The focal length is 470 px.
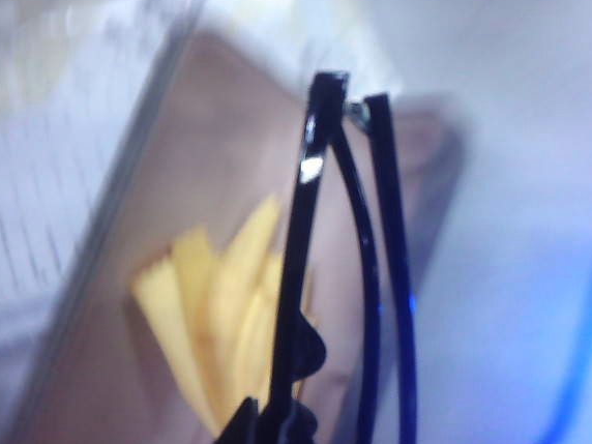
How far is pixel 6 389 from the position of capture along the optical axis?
213 mm

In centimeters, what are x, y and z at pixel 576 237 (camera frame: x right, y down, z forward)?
(11.0, 0.6, 18.0)

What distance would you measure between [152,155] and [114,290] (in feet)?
0.199

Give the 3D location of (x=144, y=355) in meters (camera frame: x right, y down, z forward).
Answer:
(-0.063, 0.056, 0.201)

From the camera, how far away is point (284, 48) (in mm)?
208

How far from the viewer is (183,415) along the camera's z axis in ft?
0.634

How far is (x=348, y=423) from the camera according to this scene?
0.178 meters

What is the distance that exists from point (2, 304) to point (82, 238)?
0.155 ft

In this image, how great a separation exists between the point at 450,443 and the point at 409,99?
0.139 meters

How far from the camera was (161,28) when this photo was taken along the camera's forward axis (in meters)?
0.218

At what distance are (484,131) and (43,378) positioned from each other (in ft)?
0.708

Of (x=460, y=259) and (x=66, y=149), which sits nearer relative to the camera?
(x=460, y=259)

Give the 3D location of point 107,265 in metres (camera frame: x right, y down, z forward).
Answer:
(-0.082, 0.019, 0.208)

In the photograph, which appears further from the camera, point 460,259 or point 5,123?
point 5,123

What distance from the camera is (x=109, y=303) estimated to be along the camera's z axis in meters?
0.207

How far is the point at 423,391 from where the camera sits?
0.181 meters

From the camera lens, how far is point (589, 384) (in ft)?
0.560

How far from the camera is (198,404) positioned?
18.3 centimetres

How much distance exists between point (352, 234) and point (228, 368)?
7.2cm

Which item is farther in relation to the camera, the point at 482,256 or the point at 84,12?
the point at 84,12
